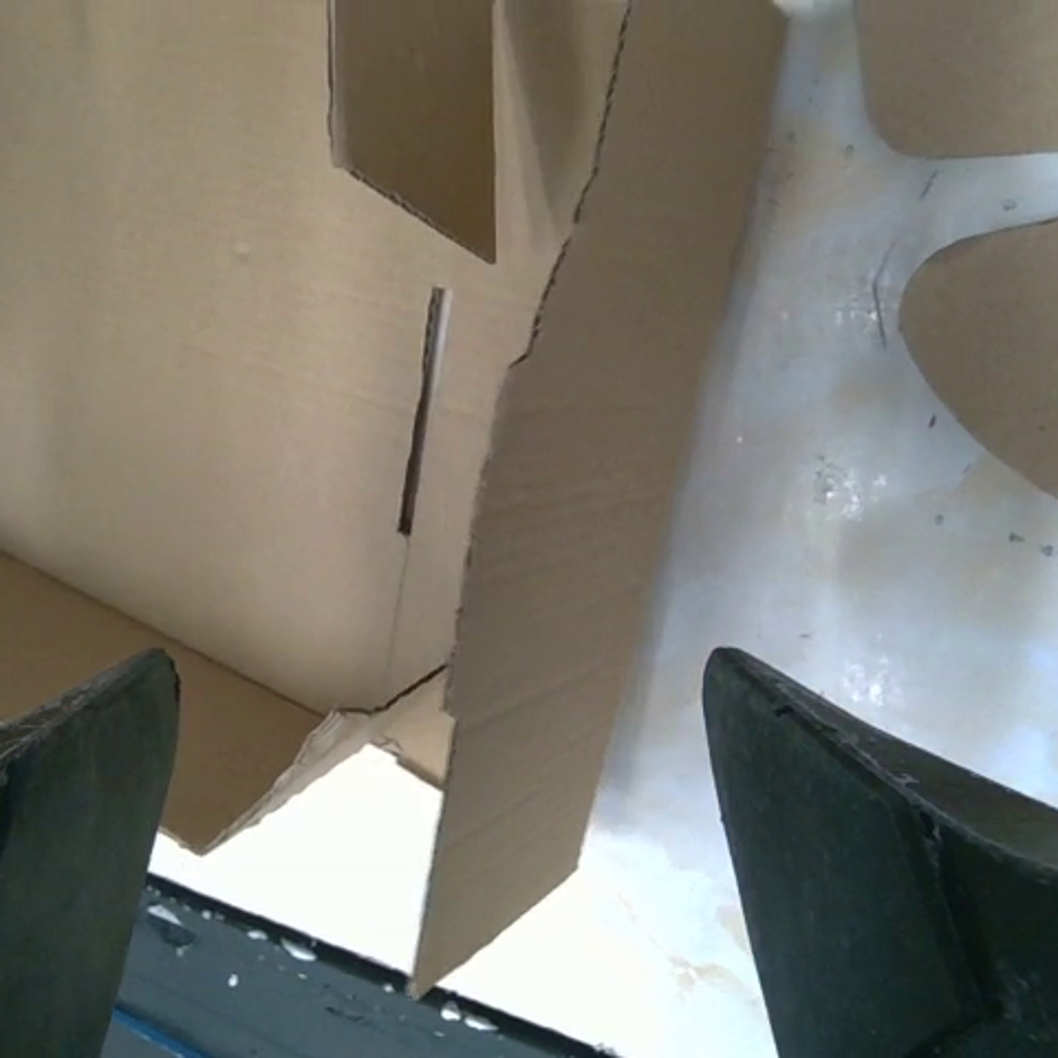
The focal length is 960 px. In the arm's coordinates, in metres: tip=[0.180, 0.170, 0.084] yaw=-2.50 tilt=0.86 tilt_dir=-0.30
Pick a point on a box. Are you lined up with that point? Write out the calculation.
Box: pixel (188, 408)
Going straight down, the gripper lands at: (440, 666)
Offset right in the image ≈ -0.136 m
Offset up in the image ≈ 0.029 m
Image right, in the arm's axes = (cos(yaw), sin(yaw)) = (cos(-2.50), sin(-2.50)) = (-0.801, -0.598)
Image up, in the arm's axes = (-sin(yaw), cos(yaw)) = (0.598, -0.801)
Move = offset right × image right + offset up × image up = -0.136 × (-0.801, -0.598) + 0.029 × (0.598, -0.801) = (0.126, 0.058) m
Target = tip + move = (0.180, 0.170) + (0.126, 0.058) = (0.306, 0.228) m
Distance to move = √(0.126² + 0.058²) = 0.139 m
Lined up (within 0.02 m)? 0.139 ≥ 0.02, so no
